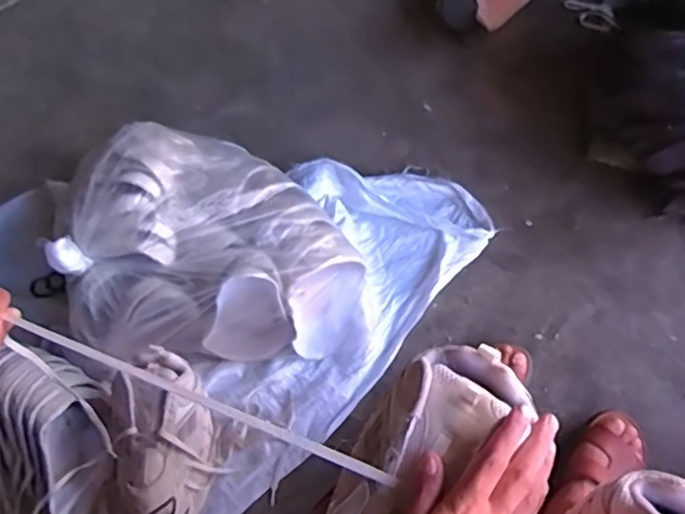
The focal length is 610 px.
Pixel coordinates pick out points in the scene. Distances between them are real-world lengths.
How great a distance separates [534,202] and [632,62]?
0.295 metres

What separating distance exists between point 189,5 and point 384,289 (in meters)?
0.875

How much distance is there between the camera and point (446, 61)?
1.367 m

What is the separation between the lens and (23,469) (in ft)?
2.785

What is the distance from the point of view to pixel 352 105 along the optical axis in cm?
132.7

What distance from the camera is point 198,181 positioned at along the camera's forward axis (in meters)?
0.959

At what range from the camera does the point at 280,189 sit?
1029 mm

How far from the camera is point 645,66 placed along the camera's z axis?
104.1cm

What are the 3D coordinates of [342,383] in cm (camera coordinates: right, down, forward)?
(-0.1, 20.7, 100.2)

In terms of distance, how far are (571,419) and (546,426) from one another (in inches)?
21.37

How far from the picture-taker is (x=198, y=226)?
0.930m

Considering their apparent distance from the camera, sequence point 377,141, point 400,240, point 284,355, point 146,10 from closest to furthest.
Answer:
point 284,355 < point 400,240 < point 377,141 < point 146,10

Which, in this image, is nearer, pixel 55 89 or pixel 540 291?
pixel 540 291

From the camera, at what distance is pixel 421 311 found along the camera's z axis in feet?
3.496

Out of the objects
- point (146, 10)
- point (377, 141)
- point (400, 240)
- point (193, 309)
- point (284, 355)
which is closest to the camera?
point (193, 309)

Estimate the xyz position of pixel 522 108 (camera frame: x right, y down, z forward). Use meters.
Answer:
(0.380, -0.313, 1.288)

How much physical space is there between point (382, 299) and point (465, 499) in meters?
0.656

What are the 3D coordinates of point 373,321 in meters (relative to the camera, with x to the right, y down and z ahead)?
(0.053, 0.111, 1.040)

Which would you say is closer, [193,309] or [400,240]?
[193,309]

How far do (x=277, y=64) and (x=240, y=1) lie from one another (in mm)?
222

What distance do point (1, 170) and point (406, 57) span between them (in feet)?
2.920

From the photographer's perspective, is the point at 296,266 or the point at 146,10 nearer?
the point at 296,266

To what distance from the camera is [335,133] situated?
1295mm
